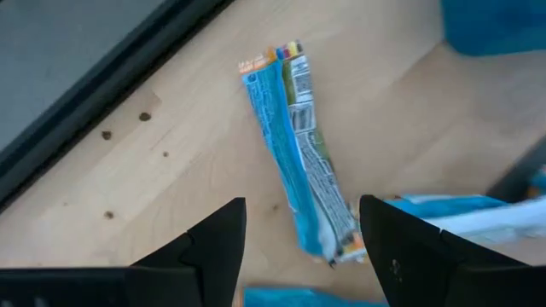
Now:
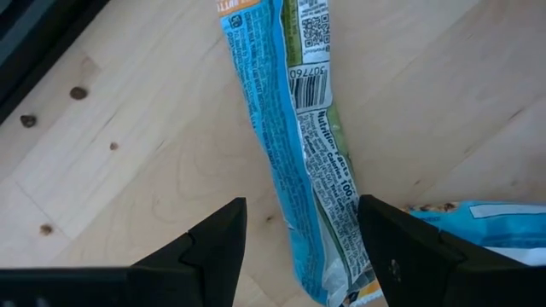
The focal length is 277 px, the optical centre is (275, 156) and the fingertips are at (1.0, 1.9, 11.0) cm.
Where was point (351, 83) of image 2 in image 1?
[329, 114]
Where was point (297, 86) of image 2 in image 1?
[293, 116]
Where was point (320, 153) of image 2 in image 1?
[311, 159]
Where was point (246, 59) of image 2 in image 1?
[260, 101]
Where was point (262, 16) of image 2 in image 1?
[269, 74]
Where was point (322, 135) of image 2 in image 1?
[311, 147]
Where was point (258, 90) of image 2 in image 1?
[269, 120]
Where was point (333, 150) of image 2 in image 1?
[319, 156]
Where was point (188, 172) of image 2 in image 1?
[217, 173]
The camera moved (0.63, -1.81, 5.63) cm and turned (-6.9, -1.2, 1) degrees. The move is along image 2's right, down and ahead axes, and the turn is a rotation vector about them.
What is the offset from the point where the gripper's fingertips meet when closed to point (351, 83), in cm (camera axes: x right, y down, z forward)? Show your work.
Same point in image 1: (329, 114)
Lens distortion: small
With the camera's turn undone = (329, 114) rotated by (6.9, 1.2, -1) degrees = (336, 78)
Parallax in x = 336 - 351 = -15 px
Pixels from centre = 336 - 275 = 61 px
Depth = (focal length × move right - pixels from centre × move ahead) / parallax = (277 × 0.63 - 61 × 5.63) / (-15) = (174.51 - 343.43) / (-15) = -168.92 / (-15) = 11.3 cm
Right of the camera = (x - centre x) × depth / focal length = (351 - 275) × 11.3 / 277 = 3.1 cm
Down from the camera = (y - centre y) × depth / focal length = (83 - 156) × 11.3 / 277 = -3.0 cm
From the fingertips = (right, down, depth) - fingertips = (3.1, -3.0, 11.3) - (1.0, 1.9, 11.0) = (2.1, -4.9, 0.3) cm
Between the fingers? no
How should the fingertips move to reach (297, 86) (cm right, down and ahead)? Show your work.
Same point in image 1: (293, 116)
Lens distortion: small
With the camera's turn undone = (293, 116) rotated by (6.9, 1.2, -1) degrees = (298, 81)
Parallax in y = 81 - 86 = -5 px, too small to triangulate
Estimated depth ≈ 10.0 cm
Right of the camera = (x - centre x) × depth / focal length = (297 - 275) × 10.0 / 277 = 0.8 cm
Down from the camera = (y - centre y) × depth / focal length = (86 - 156) × 10.0 / 277 = -2.5 cm
From the fingertips = (right, down, depth) - fingertips = (0.8, -2.5, 10.0) - (1.0, 1.9, 11.0) = (-0.2, -4.4, -1.0) cm
Between the fingers? no
